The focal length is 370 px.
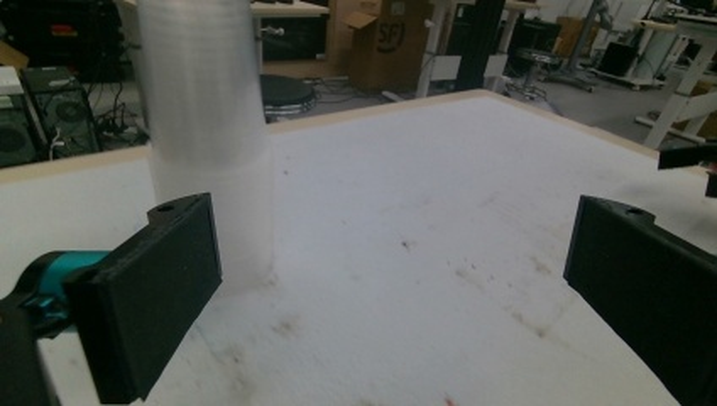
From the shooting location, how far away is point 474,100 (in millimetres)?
708

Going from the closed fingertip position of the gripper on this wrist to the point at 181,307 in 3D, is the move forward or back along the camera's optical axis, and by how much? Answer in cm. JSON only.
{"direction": "back", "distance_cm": 3.8}

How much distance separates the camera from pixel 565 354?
0.240m

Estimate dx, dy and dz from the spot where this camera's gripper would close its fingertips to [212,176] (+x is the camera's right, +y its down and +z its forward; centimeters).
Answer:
(-8.9, -2.2, 8.6)

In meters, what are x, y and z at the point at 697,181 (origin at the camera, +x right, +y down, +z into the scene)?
(0.483, -0.030, 0.520)

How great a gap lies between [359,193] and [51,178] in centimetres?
28.1

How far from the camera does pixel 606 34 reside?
13.799 ft

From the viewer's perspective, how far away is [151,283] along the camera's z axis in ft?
0.215

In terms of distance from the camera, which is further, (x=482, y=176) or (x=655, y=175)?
(x=655, y=175)

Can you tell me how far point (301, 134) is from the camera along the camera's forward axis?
475 millimetres

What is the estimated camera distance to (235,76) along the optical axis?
188 mm

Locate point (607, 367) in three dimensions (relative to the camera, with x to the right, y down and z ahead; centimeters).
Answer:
(16.1, 10.6, 23.5)

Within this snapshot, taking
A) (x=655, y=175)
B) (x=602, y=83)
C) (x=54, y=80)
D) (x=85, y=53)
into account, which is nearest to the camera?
(x=655, y=175)

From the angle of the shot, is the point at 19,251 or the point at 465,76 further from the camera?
the point at 465,76

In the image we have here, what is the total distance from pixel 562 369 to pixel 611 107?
378.9cm

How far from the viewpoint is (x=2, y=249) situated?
25.3 centimetres

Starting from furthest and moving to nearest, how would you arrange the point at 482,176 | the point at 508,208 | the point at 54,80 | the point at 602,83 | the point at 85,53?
1. the point at 602,83
2. the point at 85,53
3. the point at 54,80
4. the point at 482,176
5. the point at 508,208

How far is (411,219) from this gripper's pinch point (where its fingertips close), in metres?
0.237

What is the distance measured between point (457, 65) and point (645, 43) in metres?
3.200

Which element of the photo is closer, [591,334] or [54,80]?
[591,334]

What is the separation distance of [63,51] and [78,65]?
90 mm

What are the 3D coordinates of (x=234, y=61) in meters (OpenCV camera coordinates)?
(-0.063, -0.071, 0.184)

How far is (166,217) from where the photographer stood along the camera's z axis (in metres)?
0.079

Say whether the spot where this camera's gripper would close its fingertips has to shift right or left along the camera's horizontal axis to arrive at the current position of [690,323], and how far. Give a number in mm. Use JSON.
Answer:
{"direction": "right", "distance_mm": 49}

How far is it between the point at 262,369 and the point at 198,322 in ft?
0.174

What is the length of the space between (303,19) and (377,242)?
268.0 cm

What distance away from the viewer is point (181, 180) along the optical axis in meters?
0.199
